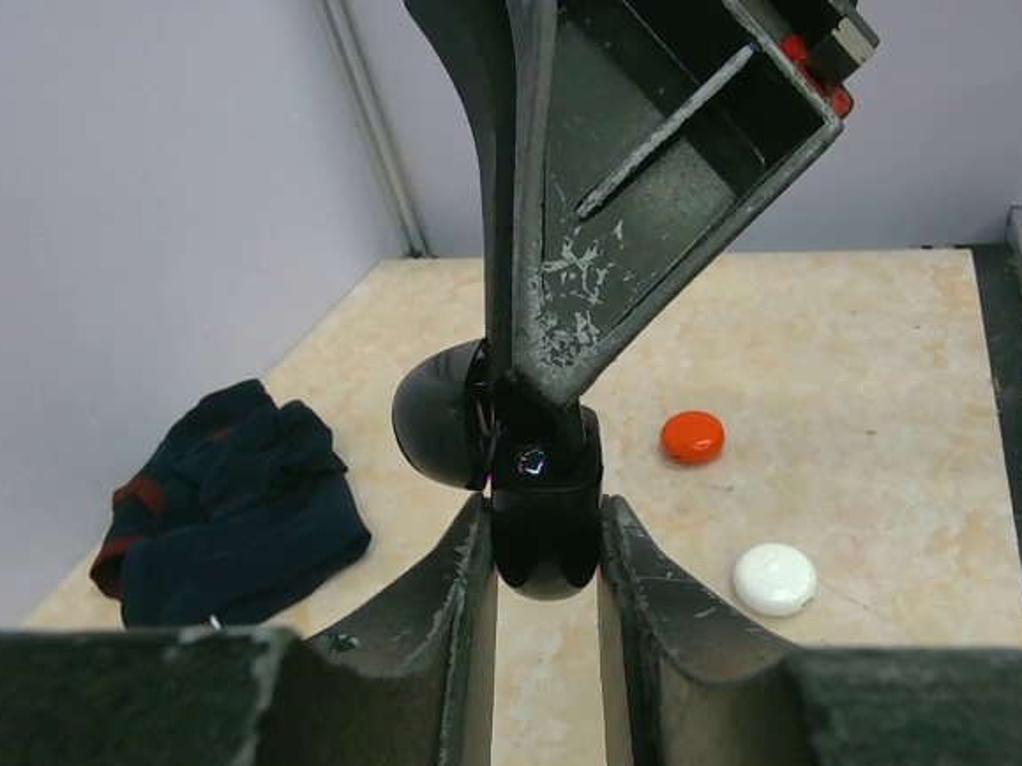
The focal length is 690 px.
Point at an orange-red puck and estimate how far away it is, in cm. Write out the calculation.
Position in the image: (692, 436)
Opposite edges: (661, 437), (724, 437)
Span in pixels = 724 - 661 = 63 px
Real span ≈ 4.8 cm
Depth = focal length · real span / span in pixels = 690 · 4.8 / 63 = 52.6 cm
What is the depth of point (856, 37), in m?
0.133
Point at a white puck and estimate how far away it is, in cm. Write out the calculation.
Position in the image: (775, 574)
Opposite edges: (747, 551), (802, 606)
Span in pixels = √((802 - 747)² + (606 - 551)²) = 78 px
Real span ≈ 4.5 cm
Depth = focal length · real span / span in pixels = 690 · 4.5 / 78 = 39.8 cm
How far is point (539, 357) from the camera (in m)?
0.119
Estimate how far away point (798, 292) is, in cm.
67.9
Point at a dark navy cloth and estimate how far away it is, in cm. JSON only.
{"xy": [239, 519], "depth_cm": 51.9}
